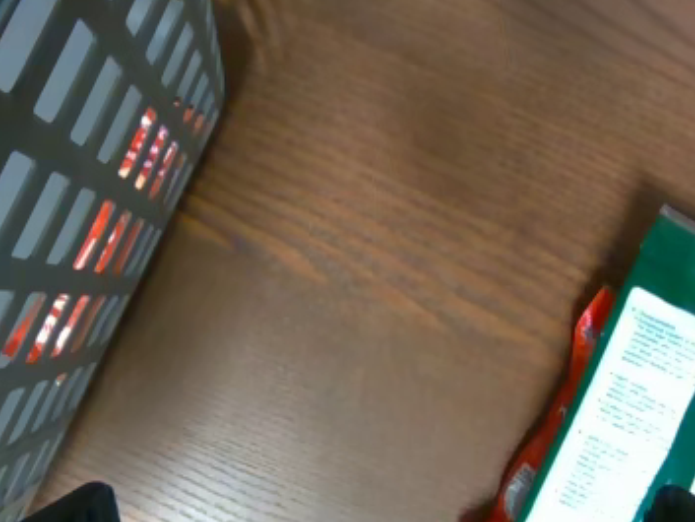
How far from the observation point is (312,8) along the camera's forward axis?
0.39 metres

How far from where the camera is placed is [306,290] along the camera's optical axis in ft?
1.22

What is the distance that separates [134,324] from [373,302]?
13.6cm

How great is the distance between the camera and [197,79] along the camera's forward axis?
27.7 cm

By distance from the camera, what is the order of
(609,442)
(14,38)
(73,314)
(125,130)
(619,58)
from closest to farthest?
1. (14,38)
2. (125,130)
3. (73,314)
4. (609,442)
5. (619,58)

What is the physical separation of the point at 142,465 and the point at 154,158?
0.19 meters

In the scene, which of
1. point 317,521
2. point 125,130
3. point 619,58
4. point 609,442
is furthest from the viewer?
point 619,58

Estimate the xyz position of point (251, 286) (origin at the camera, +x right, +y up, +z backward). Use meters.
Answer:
(-0.055, -0.015, -0.371)

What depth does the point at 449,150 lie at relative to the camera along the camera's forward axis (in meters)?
0.38

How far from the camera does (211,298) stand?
14.58 inches

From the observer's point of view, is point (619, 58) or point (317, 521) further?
point (619, 58)

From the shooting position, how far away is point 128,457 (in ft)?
1.18

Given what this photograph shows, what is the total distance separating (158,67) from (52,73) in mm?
71

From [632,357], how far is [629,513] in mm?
79

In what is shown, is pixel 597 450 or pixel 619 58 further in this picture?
pixel 619 58

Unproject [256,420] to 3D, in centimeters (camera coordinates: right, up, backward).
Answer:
(-5.1, -9.1, -36.3)

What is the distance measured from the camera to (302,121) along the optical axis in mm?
382

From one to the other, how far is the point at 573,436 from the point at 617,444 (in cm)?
2.2

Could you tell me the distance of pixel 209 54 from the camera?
0.913ft

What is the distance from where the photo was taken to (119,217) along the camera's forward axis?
0.814 feet

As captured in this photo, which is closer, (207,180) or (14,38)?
(14,38)

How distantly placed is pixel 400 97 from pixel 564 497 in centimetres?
24.0

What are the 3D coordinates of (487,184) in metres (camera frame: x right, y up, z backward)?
(0.083, 0.045, -0.377)
